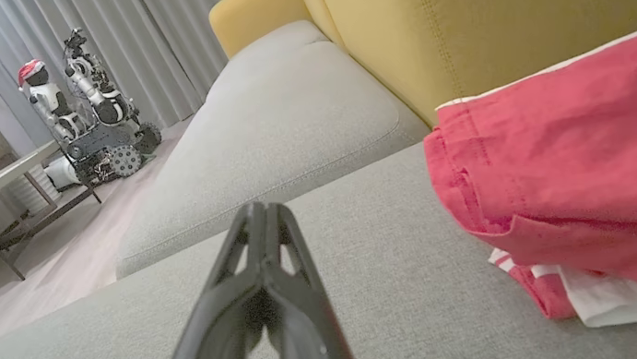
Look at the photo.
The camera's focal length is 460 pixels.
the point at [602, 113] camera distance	9.8in
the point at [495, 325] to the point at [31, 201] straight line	141.7in
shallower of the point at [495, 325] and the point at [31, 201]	The point at [495, 325]
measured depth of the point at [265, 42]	94.4in
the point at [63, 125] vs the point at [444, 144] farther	The point at [63, 125]
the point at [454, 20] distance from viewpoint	22.2in
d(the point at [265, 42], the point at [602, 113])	90.5in
